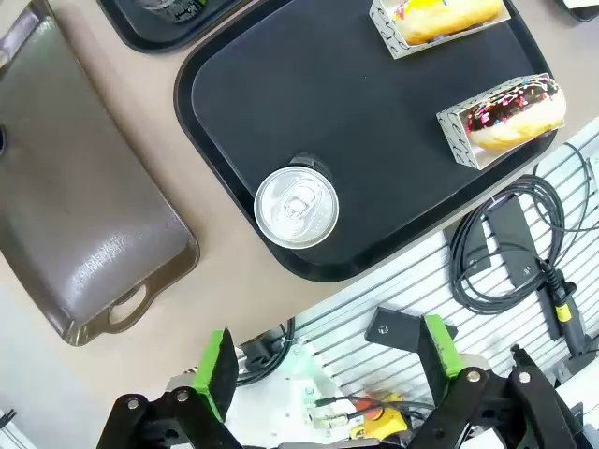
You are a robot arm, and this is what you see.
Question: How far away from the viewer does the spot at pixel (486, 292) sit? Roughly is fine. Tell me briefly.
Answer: 50 centimetres, roughly.

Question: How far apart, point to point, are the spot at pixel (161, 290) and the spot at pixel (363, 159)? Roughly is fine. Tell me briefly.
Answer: It's about 25 centimetres.

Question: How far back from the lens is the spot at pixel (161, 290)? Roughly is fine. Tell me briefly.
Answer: Roughly 34 centimetres from the viewpoint.

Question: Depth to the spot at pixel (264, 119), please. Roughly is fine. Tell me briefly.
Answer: Somewhere near 30 centimetres.

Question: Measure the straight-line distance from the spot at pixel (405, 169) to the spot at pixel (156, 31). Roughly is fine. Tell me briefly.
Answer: Just about 28 centimetres.

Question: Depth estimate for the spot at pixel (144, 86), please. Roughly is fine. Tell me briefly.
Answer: About 30 centimetres from the camera.

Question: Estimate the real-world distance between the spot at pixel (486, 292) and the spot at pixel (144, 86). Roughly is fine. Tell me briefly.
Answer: Best guess: 57 centimetres.

